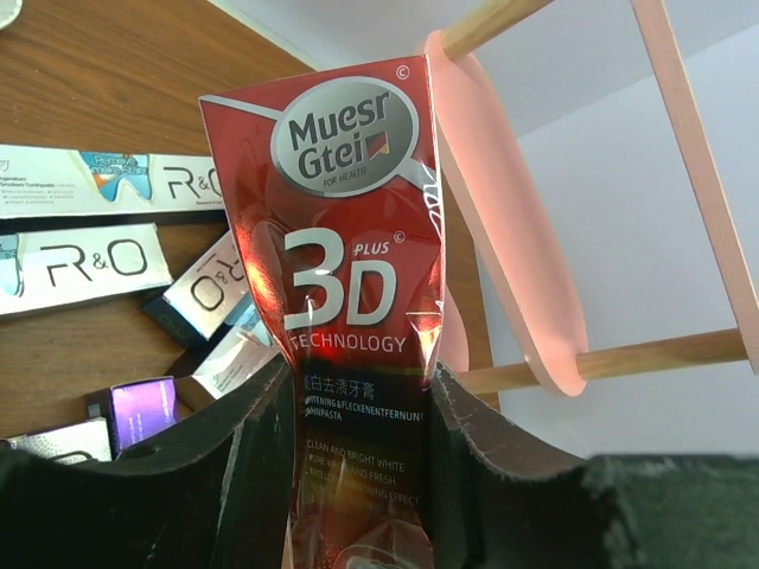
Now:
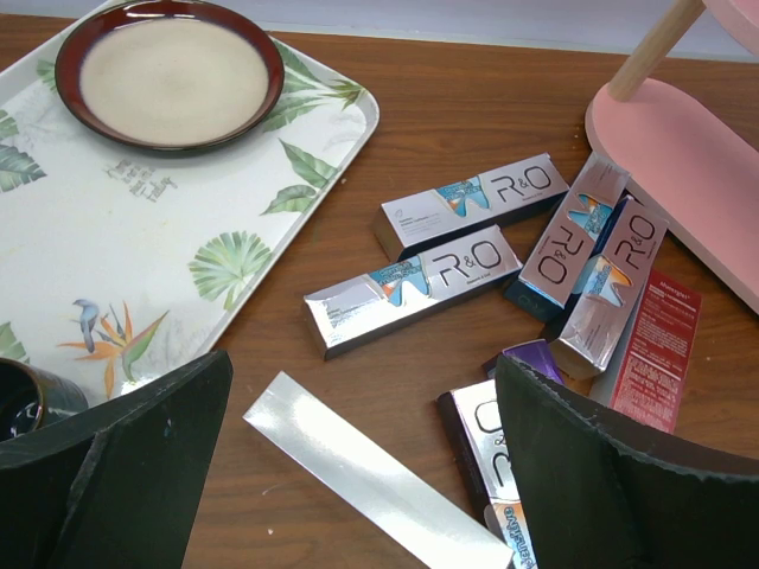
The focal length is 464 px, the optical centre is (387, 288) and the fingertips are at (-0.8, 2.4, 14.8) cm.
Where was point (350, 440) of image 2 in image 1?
out of view
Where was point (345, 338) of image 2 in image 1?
out of view
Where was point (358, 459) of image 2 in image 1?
out of view
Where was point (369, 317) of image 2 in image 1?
out of view
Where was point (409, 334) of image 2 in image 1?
out of view
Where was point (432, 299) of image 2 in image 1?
[22, 302]
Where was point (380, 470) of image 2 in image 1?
out of view
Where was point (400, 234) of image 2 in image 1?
out of view
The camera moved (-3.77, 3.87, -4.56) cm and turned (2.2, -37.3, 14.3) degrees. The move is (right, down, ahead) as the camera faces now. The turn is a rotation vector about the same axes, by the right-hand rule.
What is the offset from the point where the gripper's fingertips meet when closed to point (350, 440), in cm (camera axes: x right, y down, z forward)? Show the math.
In image 1: out of view, so can't triangulate
Estimated depth: about 30.5 cm
Right of the camera = (x - centre x) * depth / focal length = (350 - 387) * 30.5 / 464 = -2.4 cm
Down from the camera = (y - centre y) * depth / focal length = (440 - 288) * 30.5 / 464 = 10.0 cm
Offset = (right, down, depth) - fingertips = (-2.4, 10.0, 30.5) - (-0.8, 2.4, 14.8) = (-1.6, 7.6, 15.7) cm
If I closed now, would that point be between the fingertips? no
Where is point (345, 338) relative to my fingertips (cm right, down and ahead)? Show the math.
In image 1: out of view, so can't triangulate
Estimated depth: about 34.9 cm
Right of the camera = (x - centre x) * depth / focal length = (345 - 387) * 34.9 / 464 = -3.2 cm
Down from the camera = (y - centre y) * depth / focal length = (338 - 288) * 34.9 / 464 = 3.8 cm
Offset = (right, down, depth) - fingertips = (-3.2, 3.8, 34.9) - (-0.8, 2.4, 14.8) = (-2.4, 1.4, 20.1) cm
If I closed now, would that point be between the fingertips? no
